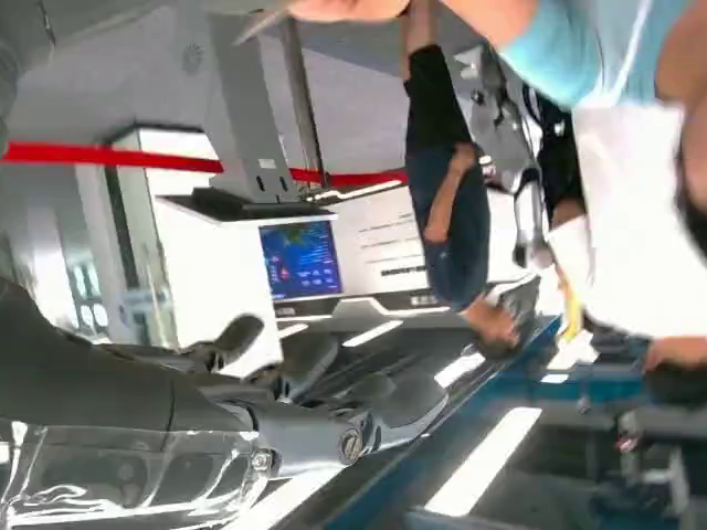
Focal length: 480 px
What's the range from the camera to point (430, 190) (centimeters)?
171.1
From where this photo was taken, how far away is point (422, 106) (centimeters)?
169.4
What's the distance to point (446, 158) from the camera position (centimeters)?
166.7
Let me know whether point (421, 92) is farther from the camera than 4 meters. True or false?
False
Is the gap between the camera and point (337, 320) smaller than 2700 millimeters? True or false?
False
